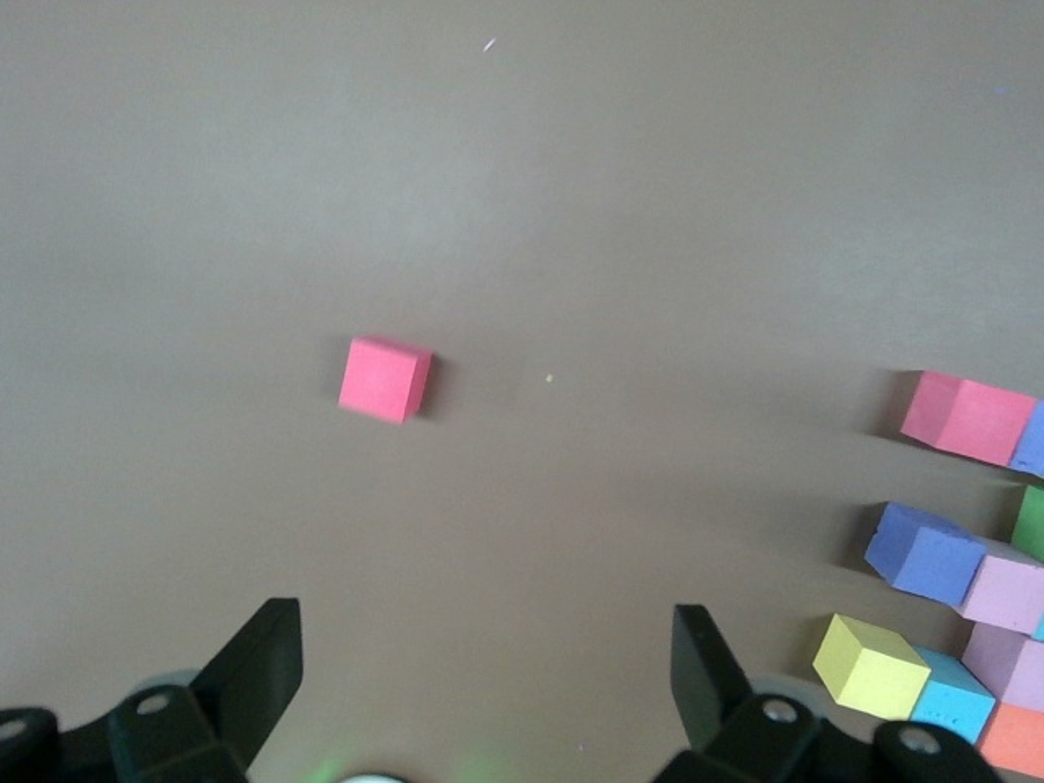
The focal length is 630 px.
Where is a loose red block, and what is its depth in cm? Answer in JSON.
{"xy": [385, 379], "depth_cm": 54.5}
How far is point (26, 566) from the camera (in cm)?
67.7
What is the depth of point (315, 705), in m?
0.68
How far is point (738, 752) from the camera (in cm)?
9.4
